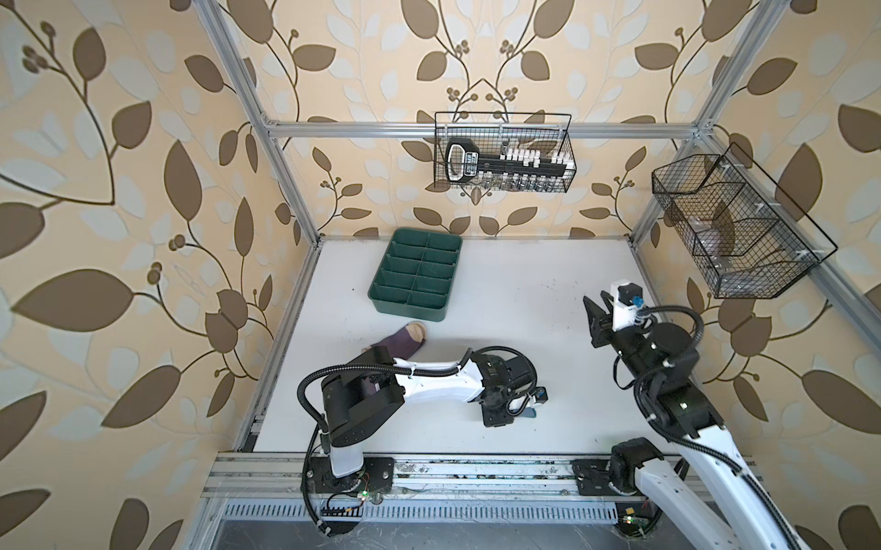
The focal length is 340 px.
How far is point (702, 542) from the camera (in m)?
0.515
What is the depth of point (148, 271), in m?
0.604
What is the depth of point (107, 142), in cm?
53.6
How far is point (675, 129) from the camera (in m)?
0.912
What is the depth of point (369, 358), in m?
0.489
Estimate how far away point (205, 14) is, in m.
0.726
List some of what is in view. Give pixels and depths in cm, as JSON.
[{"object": "green divided plastic tray", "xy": [415, 275], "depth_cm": 103.8}, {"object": "black socket set holder", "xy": [512, 168], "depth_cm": 84.7}]
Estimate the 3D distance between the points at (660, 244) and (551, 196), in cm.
40.8
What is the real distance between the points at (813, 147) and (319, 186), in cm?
121.4
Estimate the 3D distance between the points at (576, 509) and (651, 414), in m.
0.337
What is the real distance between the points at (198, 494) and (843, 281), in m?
1.317
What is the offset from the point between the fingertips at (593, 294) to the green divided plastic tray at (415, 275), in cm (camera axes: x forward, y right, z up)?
33.0, -41.1, 3.7
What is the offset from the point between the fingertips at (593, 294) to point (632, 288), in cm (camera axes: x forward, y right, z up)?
-12.9, 1.5, 1.7
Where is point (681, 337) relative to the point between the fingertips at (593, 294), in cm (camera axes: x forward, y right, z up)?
-19.1, 5.6, -5.4
